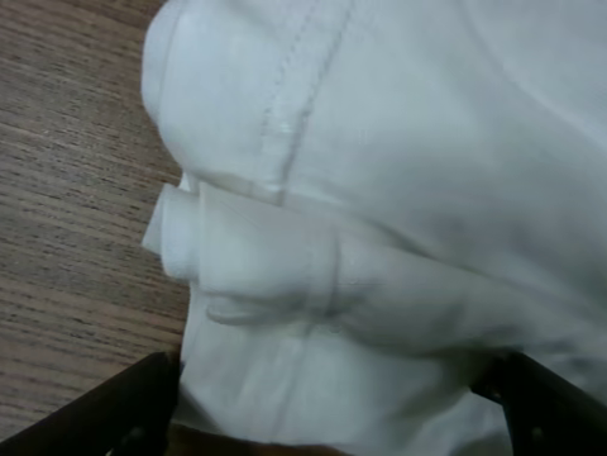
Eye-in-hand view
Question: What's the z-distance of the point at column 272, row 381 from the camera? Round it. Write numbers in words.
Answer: ten centimetres

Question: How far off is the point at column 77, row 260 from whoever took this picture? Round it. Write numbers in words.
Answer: eleven centimetres

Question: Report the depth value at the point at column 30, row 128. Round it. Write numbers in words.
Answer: eleven centimetres

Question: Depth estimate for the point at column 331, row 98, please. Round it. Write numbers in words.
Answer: nine centimetres

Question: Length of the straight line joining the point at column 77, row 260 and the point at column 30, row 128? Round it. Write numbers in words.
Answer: four centimetres

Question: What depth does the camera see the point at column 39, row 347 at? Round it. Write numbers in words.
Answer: ten centimetres

